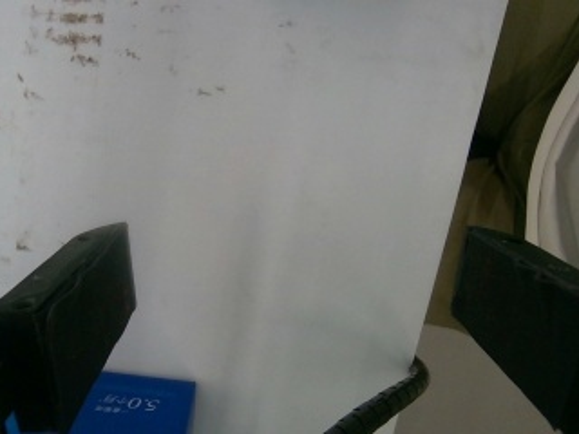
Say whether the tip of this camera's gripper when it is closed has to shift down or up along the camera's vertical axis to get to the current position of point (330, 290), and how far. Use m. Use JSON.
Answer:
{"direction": "down", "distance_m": 0.039}

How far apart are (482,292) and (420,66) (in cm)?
18.4

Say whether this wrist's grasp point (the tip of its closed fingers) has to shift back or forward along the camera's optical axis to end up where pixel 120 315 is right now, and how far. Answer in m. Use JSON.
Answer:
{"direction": "back", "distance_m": 0.032}

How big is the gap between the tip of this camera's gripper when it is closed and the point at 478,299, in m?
0.05

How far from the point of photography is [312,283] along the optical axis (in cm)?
25.1

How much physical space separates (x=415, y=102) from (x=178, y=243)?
165 millimetres

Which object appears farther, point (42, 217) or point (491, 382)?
point (491, 382)

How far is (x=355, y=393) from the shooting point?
0.27m

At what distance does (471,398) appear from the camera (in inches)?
39.26

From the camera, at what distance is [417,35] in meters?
0.23

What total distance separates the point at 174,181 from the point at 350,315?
13.9 centimetres

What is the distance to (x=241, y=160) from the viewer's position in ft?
0.76

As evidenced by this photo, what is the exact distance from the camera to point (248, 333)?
0.25 metres

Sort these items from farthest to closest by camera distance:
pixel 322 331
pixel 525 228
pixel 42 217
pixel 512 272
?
pixel 525 228 > pixel 322 331 > pixel 42 217 > pixel 512 272

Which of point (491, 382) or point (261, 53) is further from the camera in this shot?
point (491, 382)

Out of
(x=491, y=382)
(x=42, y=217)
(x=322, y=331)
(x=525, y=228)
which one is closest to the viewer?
(x=42, y=217)

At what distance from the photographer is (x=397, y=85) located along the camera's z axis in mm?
237

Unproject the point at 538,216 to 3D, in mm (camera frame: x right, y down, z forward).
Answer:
(204, -1, 343)

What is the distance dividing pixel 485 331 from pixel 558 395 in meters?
0.02

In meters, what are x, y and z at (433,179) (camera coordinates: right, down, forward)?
(0.087, -0.023, 0.249)

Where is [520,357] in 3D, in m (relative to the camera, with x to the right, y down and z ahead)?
(0.044, 0.027, 0.079)

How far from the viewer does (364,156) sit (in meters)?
0.24

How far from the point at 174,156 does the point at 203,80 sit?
0.153ft

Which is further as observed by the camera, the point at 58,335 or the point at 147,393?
the point at 147,393

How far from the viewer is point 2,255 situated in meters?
0.22

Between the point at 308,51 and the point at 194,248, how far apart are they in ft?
0.44

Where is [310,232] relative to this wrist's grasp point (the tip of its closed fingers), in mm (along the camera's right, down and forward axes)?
(13, 2, 131)
